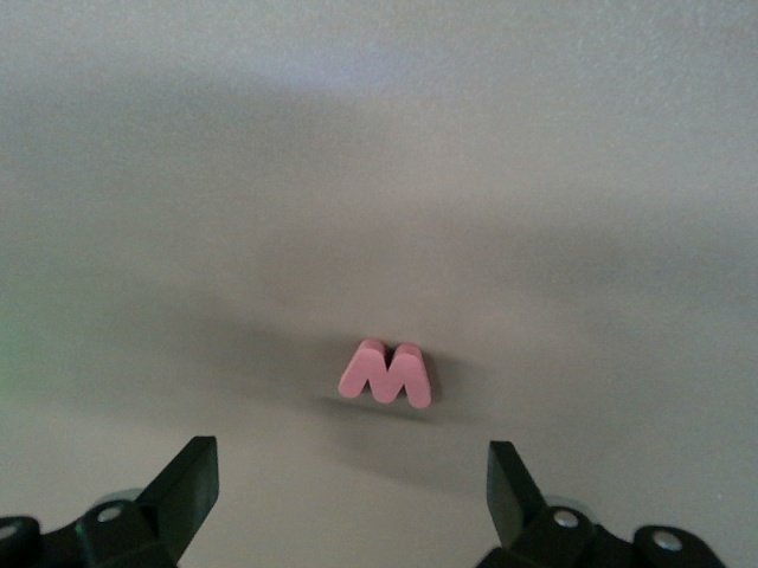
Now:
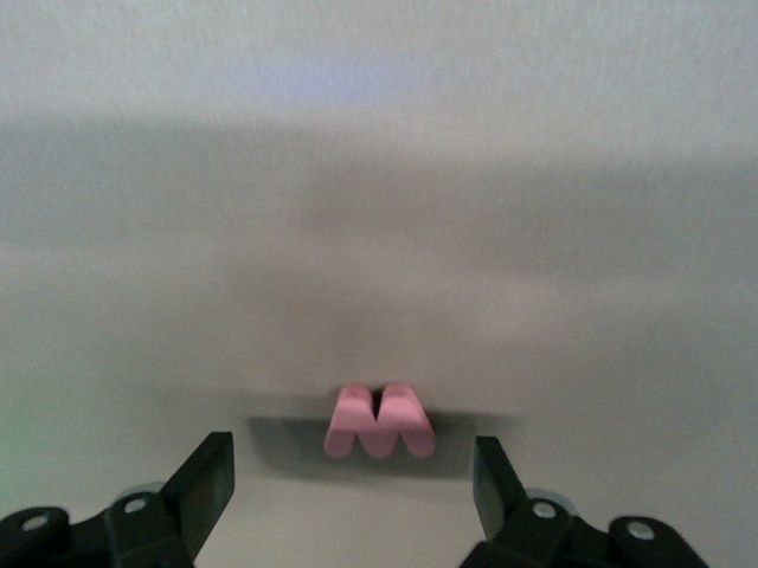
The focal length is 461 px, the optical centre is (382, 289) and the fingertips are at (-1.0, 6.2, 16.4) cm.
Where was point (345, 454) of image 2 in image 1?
[355, 395]
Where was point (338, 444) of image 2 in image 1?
[350, 385]
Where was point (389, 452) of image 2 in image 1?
[392, 399]
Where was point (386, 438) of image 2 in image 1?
[392, 387]
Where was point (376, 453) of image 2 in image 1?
[382, 398]
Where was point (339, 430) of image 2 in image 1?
[354, 374]
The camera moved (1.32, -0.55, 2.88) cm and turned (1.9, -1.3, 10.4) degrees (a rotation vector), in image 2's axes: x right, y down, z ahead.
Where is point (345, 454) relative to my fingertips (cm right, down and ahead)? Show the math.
Match in image 1: (355, 395)
Lens distortion: small
Corrected for the turn = (355, 395) rotated by (-1.9, 1.3, -10.4) degrees = (386, 413)
Parallax in x = 386 - 345 = 41 px
Pixels from centre = 386 - 382 = 4 px
Depth = (focal length * move right - pixels from centre * move ahead) / parallax = (461 * 1.32 - 4 * 2.88) / 41 = (608.52 - 11.52) / 41 = 597 / 41 = 14.6 cm
Right of the camera = (x - centre x) * depth / focal length = (345 - 382) * 14.6 / 461 = -1.2 cm
Down from the camera = (y - centre y) * depth / focal length = (454 - 289) * 14.6 / 461 = 5.2 cm
Offset = (right, down, depth) - fingertips = (-1.2, 5.2, 14.6) - (-1.0, 6.2, 16.4) = (-0.2, -1.0, -1.8) cm
Would closing now pinch that exact spot? maybe
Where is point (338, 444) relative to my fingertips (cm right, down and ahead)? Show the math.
Match in image 1: (350, 385)
Lens distortion: small
Corrected for the turn = (350, 385) rotated by (-1.9, 1.3, -10.4) degrees = (380, 404)
Parallax in x = 380 - 338 = 42 px
Pixels from centre = 380 - 382 = -2 px
Depth = (focal length * move right - pixels from centre * move ahead) / parallax = (461 * 1.32 - (-2) * 2.88) / 42 = (608.52 - (-5.76)) / 42 = 614.28 / 42 = 14.6 cm
Right of the camera = (x - centre x) * depth / focal length = (338 - 382) * 14.6 / 461 = -1.4 cm
Down from the camera = (y - centre y) * depth / focal length = (444 - 289) * 14.6 / 461 = 4.9 cm
Offset = (right, down, depth) - fingertips = (-1.4, 4.9, 14.6) - (-1.0, 6.2, 16.4) = (-0.4, -1.3, -1.8) cm
Would closing now pinch that exact spot? maybe
